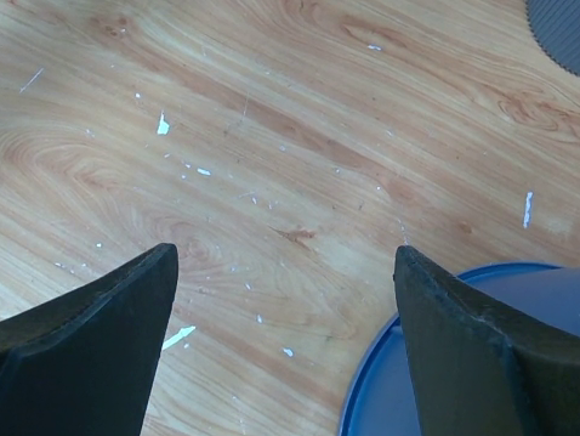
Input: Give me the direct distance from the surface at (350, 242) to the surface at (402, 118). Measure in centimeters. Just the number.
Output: 9.6
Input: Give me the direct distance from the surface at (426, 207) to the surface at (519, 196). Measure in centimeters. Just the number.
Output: 6.8
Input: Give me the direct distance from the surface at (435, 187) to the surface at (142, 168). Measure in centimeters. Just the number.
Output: 19.4
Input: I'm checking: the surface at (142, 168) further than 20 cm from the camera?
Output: Yes
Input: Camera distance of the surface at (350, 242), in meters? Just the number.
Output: 0.304
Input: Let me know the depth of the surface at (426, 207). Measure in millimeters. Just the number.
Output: 312
